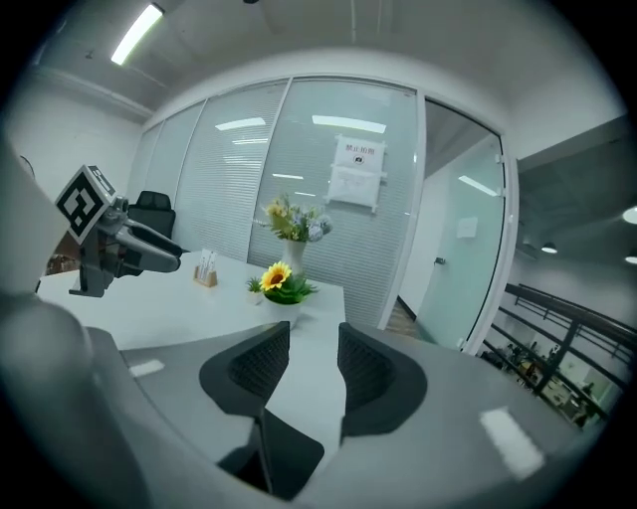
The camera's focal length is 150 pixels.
How far back from the lens is the spot at (421, 264), in inches? 76.1 inches
How far back from the lens is the spot at (216, 148), in inches? 41.3 inches
How far back from the lens is the spot at (387, 272), in inches? 36.4 inches
How far back from the lens is the spot at (404, 328), in inches? 70.7 inches
How far back from the lens is the spot at (213, 304), in inches? 15.7 inches
How far back from the lens is the spot at (231, 292), in inches? 19.8 inches
For this image, determine the depth of the spot at (247, 264). Report lengths in inches. 33.9 inches
